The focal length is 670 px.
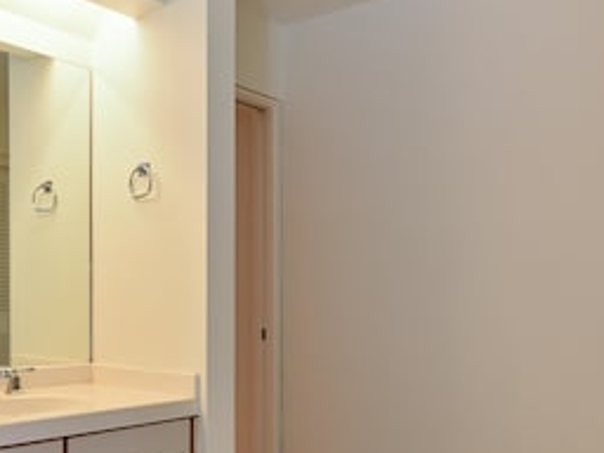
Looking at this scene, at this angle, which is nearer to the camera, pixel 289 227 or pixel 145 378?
pixel 145 378

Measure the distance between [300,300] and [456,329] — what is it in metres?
0.81

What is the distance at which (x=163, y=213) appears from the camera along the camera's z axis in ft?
7.40

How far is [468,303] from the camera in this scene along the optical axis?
9.05 ft

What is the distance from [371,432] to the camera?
2969 millimetres

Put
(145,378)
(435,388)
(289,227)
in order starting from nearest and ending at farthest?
(145,378)
(435,388)
(289,227)

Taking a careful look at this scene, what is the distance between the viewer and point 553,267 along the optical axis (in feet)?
8.44

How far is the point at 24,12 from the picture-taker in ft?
7.86

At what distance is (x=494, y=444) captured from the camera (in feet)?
8.61

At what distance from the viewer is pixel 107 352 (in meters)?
2.38

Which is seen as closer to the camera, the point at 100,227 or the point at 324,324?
the point at 100,227

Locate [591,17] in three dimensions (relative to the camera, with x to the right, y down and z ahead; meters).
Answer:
(1.04, -0.74, 2.60)

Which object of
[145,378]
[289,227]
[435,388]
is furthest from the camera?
[289,227]

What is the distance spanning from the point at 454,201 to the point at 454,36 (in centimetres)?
68

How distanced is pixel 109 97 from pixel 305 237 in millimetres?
1200

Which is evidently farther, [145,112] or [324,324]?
[324,324]

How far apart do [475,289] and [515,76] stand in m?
0.84

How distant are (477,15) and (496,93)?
0.34 m

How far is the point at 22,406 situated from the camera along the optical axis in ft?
6.34

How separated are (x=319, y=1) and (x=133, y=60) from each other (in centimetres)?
113

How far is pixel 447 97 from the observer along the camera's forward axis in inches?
115

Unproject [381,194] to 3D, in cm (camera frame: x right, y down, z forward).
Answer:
(35, -12, 306)

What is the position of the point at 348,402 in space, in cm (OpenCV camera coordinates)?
(21, 83, 306)
